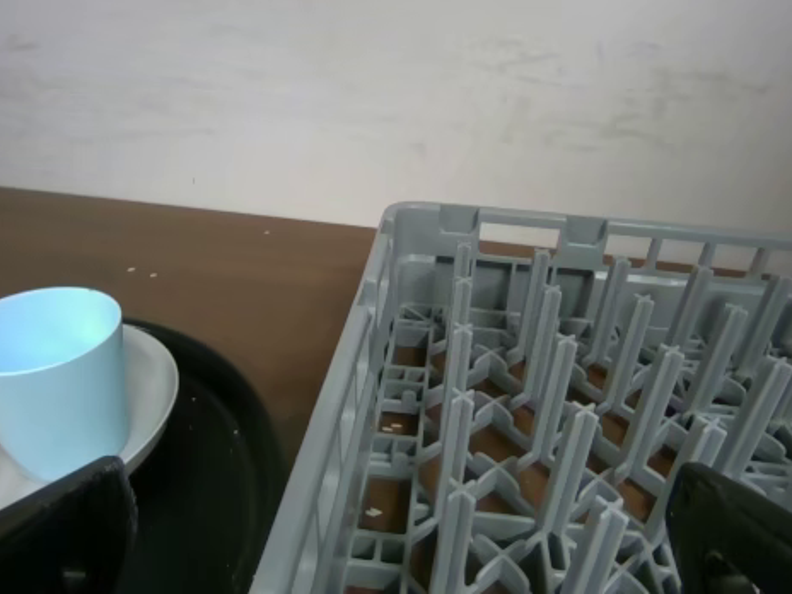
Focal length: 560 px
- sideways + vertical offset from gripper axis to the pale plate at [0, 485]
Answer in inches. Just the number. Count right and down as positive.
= [-8.3, 5.9]
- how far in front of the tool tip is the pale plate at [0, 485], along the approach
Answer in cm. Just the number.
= 15.0
